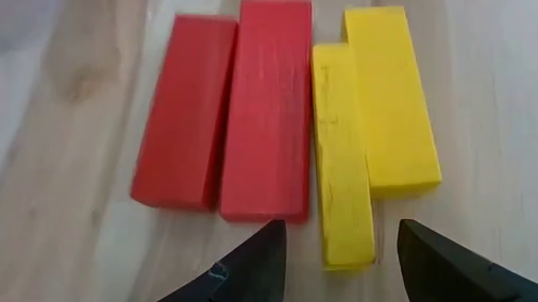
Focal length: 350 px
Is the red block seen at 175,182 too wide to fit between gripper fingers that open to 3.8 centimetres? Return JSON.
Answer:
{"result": false}
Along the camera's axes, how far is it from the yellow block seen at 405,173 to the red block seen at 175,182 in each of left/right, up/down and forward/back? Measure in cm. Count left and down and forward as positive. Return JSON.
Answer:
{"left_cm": 7.7, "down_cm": 0.3, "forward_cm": -0.2}
